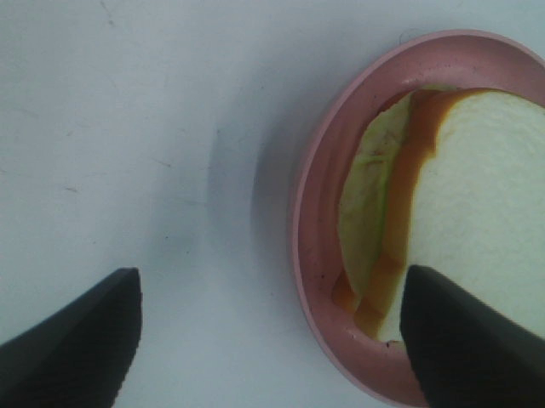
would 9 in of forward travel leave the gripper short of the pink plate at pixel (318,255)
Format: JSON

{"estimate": false}

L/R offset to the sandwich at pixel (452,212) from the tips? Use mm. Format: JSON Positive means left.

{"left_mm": -89}

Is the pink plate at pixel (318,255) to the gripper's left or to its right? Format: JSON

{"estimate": "right"}

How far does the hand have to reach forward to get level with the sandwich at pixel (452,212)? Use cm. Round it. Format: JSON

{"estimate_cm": 9}

